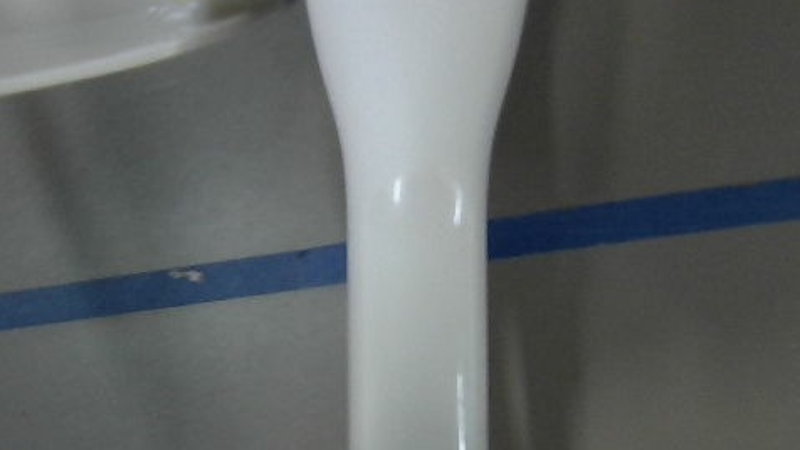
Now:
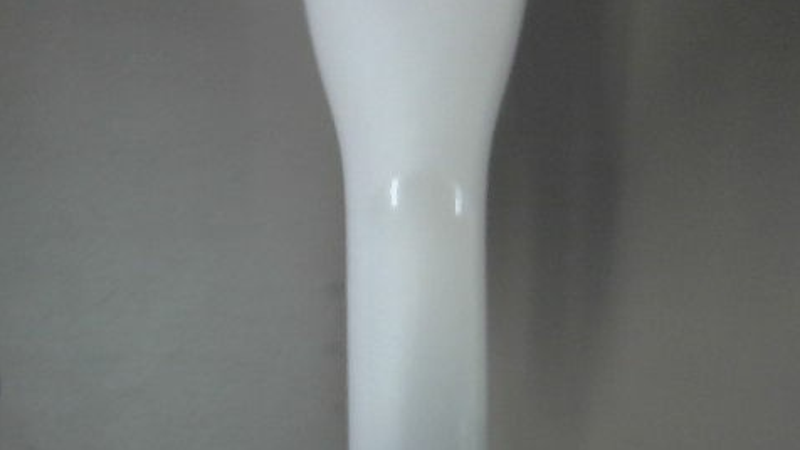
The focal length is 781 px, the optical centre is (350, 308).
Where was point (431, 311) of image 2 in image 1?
moved
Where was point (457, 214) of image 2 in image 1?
moved
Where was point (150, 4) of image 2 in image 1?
out of view
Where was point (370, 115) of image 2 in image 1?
moved
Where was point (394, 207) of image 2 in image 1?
moved
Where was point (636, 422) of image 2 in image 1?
out of view
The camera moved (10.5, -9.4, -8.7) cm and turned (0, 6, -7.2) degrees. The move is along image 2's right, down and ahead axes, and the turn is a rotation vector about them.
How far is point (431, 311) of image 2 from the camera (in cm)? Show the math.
Same point in image 1: it moved, so can't triangulate
Depth ≈ 12.8 cm
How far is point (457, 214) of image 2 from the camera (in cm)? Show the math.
Same point in image 1: it moved, so can't triangulate
Depth ≈ 12.9 cm
